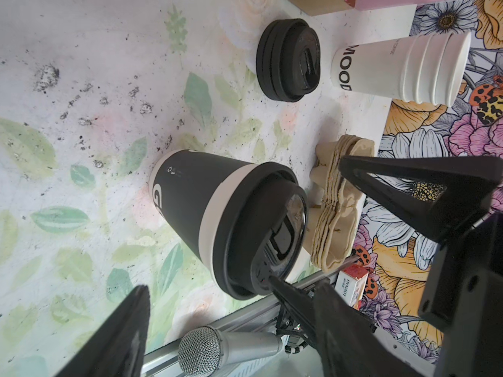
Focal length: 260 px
**I want to know the distance between the gripper fingertips and the black-printed paper cup near (231,205).
A: 3 cm
B: 6 cm**
B

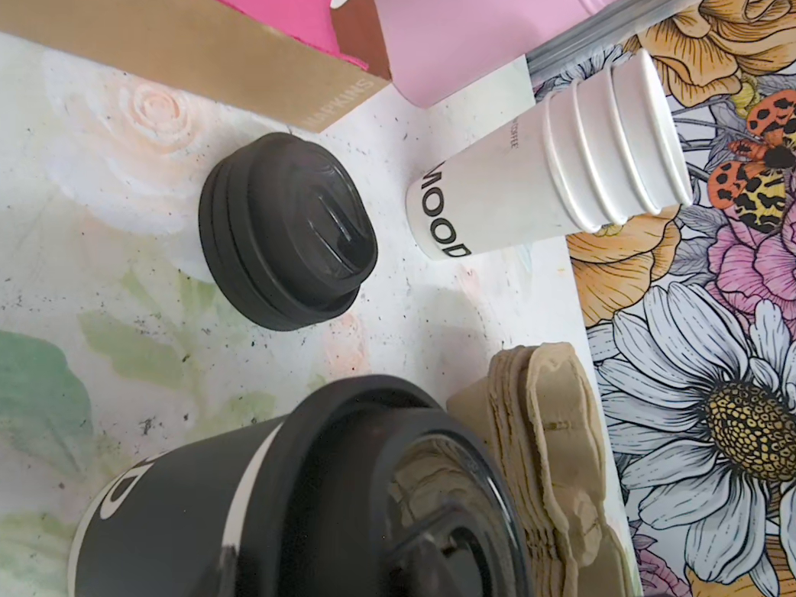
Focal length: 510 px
**I want to know the distance between the gripper fingertips and the cup near (580,164).
A: 109 cm
B: 27 cm
C: 13 cm
D: 54 cm**
B

